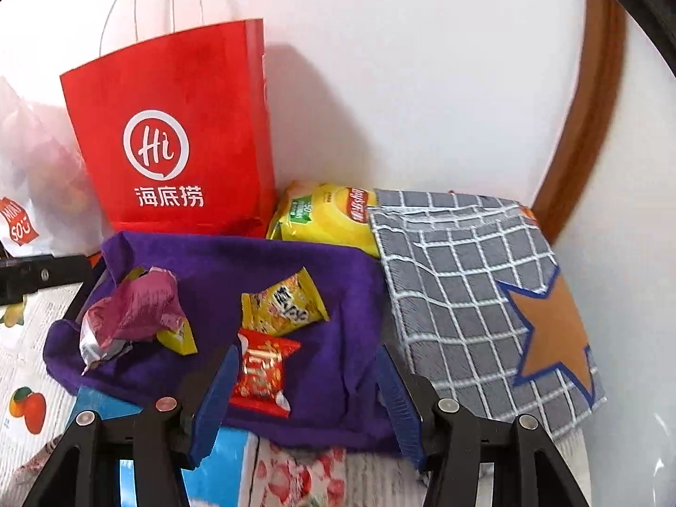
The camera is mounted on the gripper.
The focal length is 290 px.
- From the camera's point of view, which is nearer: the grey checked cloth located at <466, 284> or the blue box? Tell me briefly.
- The blue box is nearer the lens.
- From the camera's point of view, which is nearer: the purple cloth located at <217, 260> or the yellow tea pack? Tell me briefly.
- The yellow tea pack is nearer the lens.
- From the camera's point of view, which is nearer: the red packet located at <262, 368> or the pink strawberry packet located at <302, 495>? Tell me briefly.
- The pink strawberry packet is nearer the lens.
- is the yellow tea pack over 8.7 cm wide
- no
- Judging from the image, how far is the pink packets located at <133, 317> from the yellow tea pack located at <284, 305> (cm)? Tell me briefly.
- That's roughly 13.4 cm.
